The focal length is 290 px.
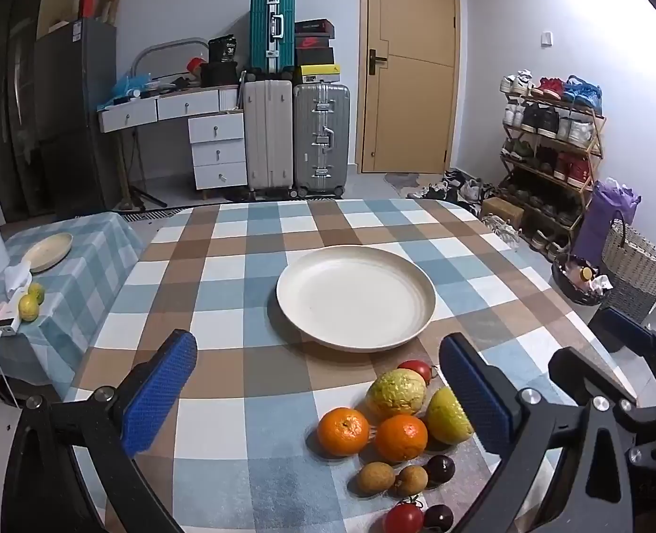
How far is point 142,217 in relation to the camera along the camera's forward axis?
1710 mm

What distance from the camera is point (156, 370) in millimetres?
79

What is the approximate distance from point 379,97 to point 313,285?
2.464m

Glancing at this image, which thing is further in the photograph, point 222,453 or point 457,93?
point 457,93

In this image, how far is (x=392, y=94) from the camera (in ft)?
7.448

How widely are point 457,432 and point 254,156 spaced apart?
1.903m

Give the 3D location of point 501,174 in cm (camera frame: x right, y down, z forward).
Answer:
(153.7, -78.1, 214.1)

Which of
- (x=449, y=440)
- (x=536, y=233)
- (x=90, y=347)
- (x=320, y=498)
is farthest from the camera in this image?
(x=536, y=233)

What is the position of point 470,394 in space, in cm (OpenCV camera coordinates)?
(4.9, 4.4, 8.5)

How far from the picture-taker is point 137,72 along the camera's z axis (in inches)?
62.07

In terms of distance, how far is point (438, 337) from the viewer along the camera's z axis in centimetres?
33.0

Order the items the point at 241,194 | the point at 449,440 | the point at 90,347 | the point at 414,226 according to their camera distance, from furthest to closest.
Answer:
the point at 241,194 → the point at 414,226 → the point at 90,347 → the point at 449,440

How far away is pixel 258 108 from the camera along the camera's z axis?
63.18 inches

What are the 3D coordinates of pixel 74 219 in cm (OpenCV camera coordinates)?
(-95.5, -15.8, 77.8)

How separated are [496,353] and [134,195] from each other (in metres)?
2.512

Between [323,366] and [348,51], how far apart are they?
2544 millimetres

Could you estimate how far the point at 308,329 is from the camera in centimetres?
33.1

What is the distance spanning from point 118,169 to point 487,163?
10.500ft

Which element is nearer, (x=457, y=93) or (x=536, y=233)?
(x=536, y=233)

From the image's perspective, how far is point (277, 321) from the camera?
34.8 cm

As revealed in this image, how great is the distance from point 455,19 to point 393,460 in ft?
10.921

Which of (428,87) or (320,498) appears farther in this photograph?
(428,87)

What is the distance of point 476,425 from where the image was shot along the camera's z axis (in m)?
0.077
